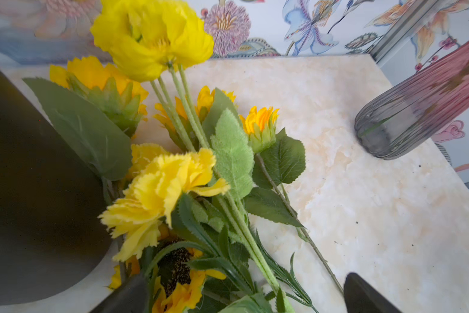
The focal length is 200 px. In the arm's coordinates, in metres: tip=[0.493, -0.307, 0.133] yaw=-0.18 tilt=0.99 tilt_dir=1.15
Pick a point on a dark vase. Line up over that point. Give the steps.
Dark vase: pixel (22, 182)
Where the gripper would land: (205, 284)
Gap right in the image ≈ -0.096 m
Gap up in the image ≈ 0.035 m
Image right, in the arm's axes = (cos(yaw), sin(yaw)) = (cos(-0.18), sin(-0.18)) = (0.984, -0.179)
Image up, in the arm's axes = (-sin(yaw), cos(yaw)) = (0.179, 0.984)
Move = gap right * image right + gap up * image up = -0.096 * (0.984, -0.179) + 0.035 * (0.179, 0.984) = (-0.088, 0.052) m
Goal = tip + move = (0.493, -0.307) + (-0.088, 0.052) = (0.405, -0.255) m
Distance to move = sqrt((-0.088)^2 + 0.052^2) = 0.102 m
Lined up already (within 0.02 m)? 0.102 >= 0.02, so no
